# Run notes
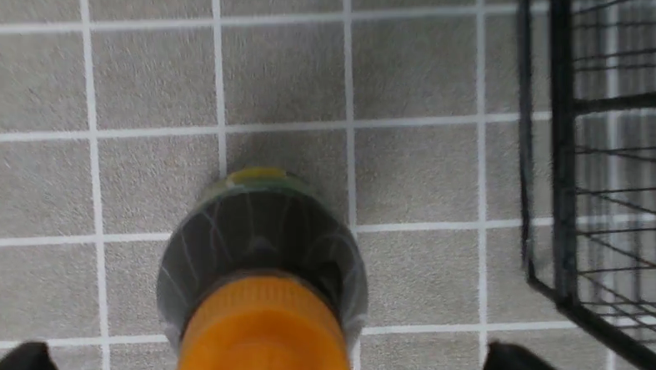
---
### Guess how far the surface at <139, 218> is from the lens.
The surface at <139, 218> sits 281 millimeters from the camera.

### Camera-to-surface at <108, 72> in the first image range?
Looking through the camera, the surface at <108, 72> in the first image is about 279 millimeters away.

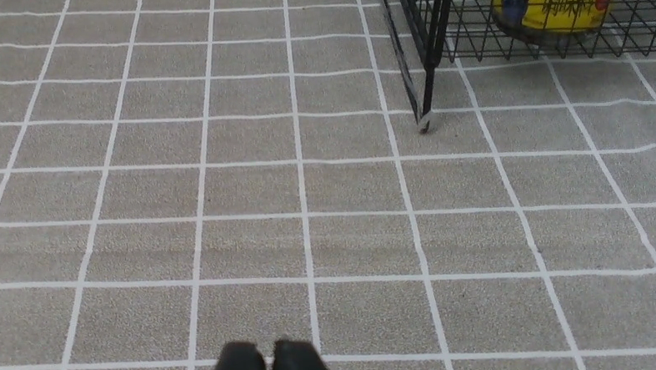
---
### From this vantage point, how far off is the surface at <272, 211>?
The camera sees the surface at <272, 211> at a depth of 347 millimeters.

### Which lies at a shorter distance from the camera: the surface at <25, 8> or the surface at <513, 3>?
Of the surface at <25, 8> and the surface at <513, 3>, the one in front from the camera's view is the surface at <513, 3>.

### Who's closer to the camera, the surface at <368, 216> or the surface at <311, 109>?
From the camera's viewpoint, the closer of the surface at <368, 216> and the surface at <311, 109> is the surface at <368, 216>.

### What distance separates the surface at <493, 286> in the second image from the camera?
Measured from the camera, the surface at <493, 286> in the second image is 317 millimeters away.

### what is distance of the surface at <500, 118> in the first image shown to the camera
Measured from the camera, the surface at <500, 118> in the first image shown is 292 millimeters away.

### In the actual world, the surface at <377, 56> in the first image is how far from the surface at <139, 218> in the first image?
From the surface at <377, 56> in the first image to the surface at <139, 218> in the first image it is 108 millimeters.

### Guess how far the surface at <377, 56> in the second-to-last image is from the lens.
The range from the camera to the surface at <377, 56> in the second-to-last image is 287 millimeters.

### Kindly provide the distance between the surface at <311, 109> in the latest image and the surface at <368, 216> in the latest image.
The distance of the surface at <311, 109> in the latest image from the surface at <368, 216> in the latest image is about 91 millimeters.

